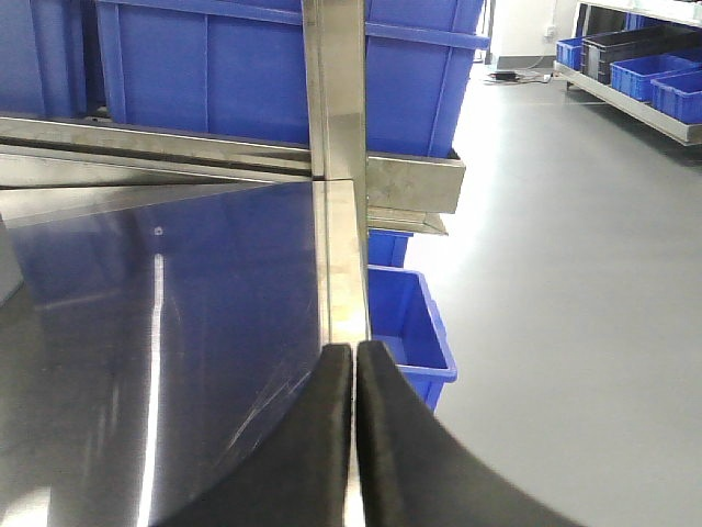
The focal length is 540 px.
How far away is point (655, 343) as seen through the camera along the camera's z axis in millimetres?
1595

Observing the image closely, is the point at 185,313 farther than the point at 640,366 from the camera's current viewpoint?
No

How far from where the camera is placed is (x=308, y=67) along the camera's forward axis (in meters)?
0.586

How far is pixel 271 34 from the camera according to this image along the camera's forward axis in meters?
0.652

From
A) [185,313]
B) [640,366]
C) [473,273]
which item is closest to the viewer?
[185,313]

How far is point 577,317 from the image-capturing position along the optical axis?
1.708 m

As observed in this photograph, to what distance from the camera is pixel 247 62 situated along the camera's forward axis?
67.0 cm

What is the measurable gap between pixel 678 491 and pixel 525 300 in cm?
73.2

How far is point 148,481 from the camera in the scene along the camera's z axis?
0.906ft

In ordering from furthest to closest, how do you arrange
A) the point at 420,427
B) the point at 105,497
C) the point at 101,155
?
the point at 101,155 > the point at 105,497 > the point at 420,427

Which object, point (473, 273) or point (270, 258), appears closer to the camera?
point (270, 258)

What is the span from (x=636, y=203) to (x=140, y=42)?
93.34 inches

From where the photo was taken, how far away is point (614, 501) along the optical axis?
1143mm

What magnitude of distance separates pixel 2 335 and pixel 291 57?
0.442 meters

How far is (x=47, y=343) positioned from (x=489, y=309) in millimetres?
1528

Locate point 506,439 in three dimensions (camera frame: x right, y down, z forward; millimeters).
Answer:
(363, 453, 1283)

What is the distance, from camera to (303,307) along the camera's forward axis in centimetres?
41.4

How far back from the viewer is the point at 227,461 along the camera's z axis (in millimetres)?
287

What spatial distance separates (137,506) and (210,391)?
81 mm

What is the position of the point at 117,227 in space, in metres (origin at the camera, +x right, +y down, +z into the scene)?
(-0.230, -0.019, 0.540)

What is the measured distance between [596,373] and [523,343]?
205 mm

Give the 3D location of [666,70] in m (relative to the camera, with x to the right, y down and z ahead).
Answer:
(1.965, -1.099, 3.418)

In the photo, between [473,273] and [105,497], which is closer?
[105,497]
